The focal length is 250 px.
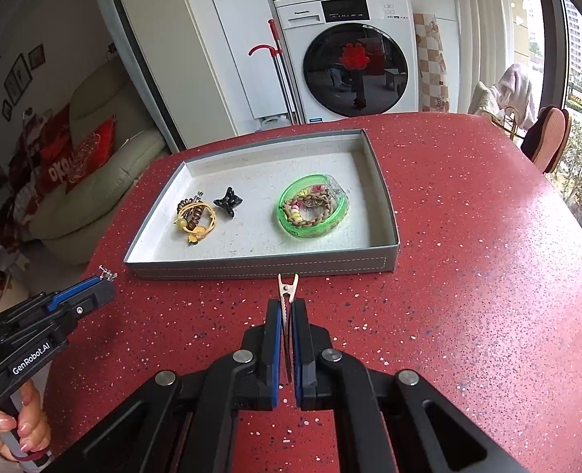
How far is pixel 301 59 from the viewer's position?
935 mm

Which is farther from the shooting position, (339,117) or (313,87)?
(339,117)

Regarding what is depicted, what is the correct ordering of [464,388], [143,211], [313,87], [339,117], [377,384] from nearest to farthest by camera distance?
[377,384]
[464,388]
[143,211]
[313,87]
[339,117]

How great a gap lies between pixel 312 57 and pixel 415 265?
3.616 ft

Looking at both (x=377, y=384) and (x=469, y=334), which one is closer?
(x=377, y=384)

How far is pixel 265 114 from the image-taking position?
121.2cm

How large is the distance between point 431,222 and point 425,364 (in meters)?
0.146

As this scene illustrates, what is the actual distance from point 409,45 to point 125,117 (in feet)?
4.990

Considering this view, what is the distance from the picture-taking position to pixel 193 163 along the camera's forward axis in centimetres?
38.2

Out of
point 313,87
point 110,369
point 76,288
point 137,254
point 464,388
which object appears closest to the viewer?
point 464,388

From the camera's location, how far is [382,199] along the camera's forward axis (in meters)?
0.243

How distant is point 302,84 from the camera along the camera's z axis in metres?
1.026

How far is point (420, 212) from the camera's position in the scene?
9.72 inches

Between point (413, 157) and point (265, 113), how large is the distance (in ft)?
3.574

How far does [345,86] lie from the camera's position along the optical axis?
3.359 feet

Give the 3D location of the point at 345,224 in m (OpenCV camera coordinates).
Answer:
(0.056, -0.013, 0.253)

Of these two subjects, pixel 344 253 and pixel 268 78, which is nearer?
pixel 344 253

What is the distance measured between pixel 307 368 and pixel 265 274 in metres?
0.164

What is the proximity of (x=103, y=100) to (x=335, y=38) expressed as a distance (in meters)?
1.357

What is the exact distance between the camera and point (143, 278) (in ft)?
0.869

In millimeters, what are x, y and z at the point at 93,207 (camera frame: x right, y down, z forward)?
(-838, -130, 819)

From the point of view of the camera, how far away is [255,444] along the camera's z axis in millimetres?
136

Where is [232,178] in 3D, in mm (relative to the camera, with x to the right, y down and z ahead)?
(-87, -88, 364)
